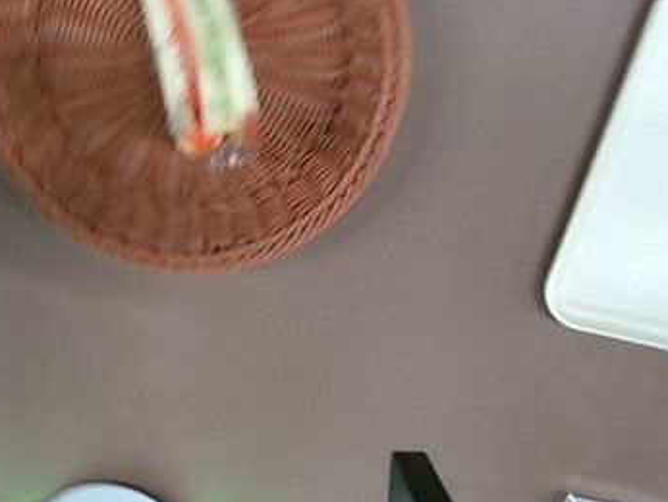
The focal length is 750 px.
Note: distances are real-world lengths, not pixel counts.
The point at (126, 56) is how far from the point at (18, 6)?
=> approximately 8.0cm
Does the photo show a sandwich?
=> yes
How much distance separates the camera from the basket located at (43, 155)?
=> approximately 51.1cm
